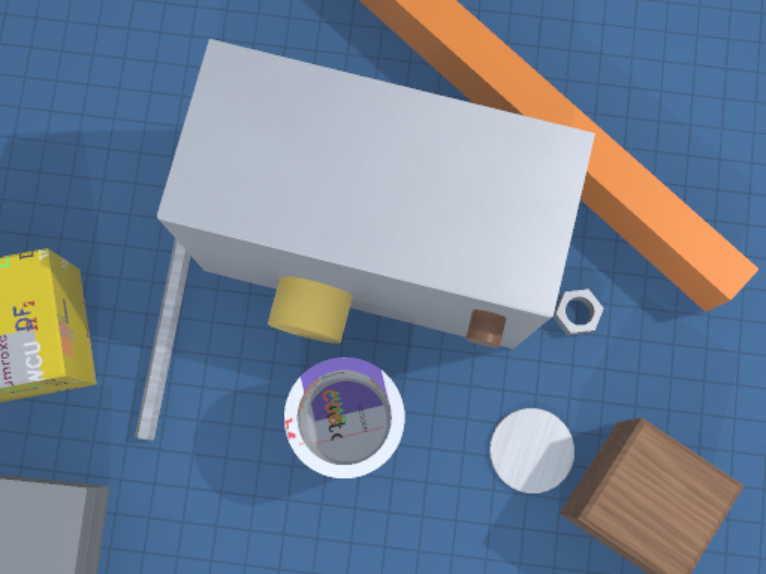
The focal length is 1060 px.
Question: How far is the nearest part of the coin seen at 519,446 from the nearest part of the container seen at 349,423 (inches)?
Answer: 1.1

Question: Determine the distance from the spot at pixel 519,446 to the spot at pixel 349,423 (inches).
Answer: 2.1

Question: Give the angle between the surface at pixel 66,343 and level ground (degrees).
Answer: 89

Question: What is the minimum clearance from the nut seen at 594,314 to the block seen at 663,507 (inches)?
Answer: 1.1

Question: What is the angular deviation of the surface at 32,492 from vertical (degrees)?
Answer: 90

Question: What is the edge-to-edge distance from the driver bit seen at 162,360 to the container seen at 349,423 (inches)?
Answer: 1.6

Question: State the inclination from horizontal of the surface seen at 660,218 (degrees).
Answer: 0

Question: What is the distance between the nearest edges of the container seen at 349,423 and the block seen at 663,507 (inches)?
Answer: 2.1

